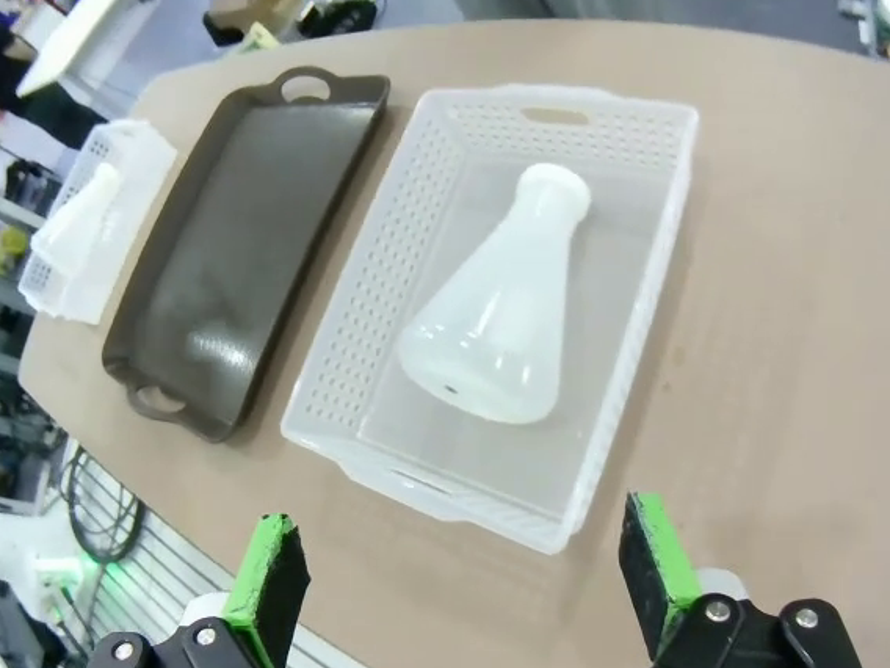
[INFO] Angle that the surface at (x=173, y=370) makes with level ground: 0 deg
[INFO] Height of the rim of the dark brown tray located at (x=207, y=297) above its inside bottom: 27 mm
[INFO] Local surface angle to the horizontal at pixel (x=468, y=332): 24 deg
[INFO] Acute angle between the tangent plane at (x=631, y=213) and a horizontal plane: 1 deg
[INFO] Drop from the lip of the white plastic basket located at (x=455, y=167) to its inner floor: 73 mm
